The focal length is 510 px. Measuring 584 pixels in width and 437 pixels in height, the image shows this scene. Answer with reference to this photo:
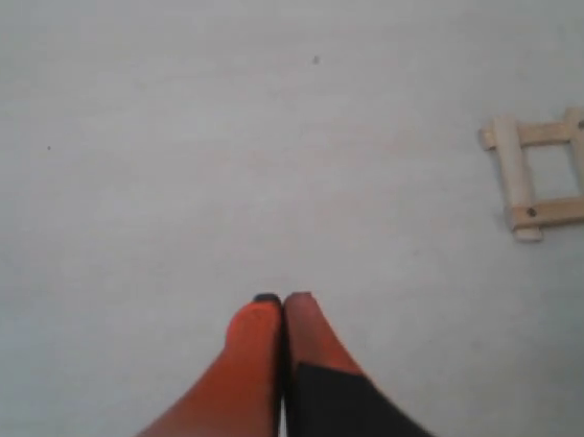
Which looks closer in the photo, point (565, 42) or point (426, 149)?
point (426, 149)

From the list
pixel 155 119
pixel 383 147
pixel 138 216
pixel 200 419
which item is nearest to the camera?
pixel 200 419

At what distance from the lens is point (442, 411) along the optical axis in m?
0.334

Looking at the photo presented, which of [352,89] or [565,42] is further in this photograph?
[565,42]

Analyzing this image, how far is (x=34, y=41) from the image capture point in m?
0.384

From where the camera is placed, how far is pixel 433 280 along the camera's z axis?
1.215ft

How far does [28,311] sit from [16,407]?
53 mm

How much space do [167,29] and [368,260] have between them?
0.806 feet

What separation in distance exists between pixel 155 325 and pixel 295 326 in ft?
0.784

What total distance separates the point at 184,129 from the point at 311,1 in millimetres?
182

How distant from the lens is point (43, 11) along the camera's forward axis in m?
0.397

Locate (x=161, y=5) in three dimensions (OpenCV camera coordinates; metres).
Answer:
(-0.109, -0.178, 0.422)

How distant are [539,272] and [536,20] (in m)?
0.269

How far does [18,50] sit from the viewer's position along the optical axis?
37.8 centimetres

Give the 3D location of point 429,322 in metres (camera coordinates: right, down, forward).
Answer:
(0.093, 0.071, 0.357)

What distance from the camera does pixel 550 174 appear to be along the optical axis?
431 millimetres

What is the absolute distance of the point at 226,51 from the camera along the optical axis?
1.366 ft

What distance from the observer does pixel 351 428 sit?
0.226 feet

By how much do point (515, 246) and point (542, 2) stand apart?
28.3cm

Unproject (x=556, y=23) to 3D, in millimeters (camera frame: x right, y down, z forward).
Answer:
(261, -194, 512)

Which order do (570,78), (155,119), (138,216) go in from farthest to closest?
(570,78) → (155,119) → (138,216)

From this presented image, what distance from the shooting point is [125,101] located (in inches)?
14.91

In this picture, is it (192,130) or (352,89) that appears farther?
(352,89)
